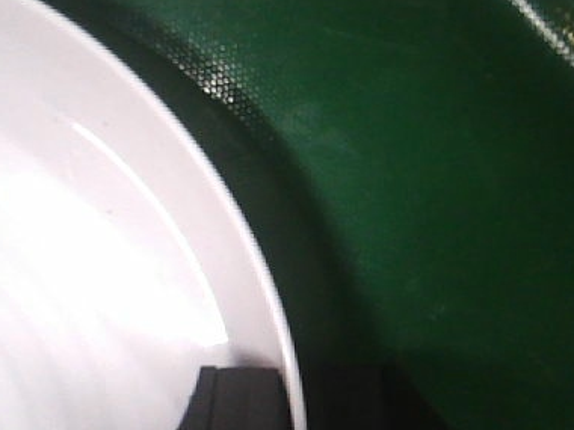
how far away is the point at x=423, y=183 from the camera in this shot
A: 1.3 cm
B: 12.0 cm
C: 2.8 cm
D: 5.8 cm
B
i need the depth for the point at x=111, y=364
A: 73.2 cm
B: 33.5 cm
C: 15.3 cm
C
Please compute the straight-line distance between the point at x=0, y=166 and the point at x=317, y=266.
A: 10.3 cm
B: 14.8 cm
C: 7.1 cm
C
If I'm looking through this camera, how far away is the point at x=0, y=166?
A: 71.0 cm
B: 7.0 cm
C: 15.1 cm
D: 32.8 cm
C
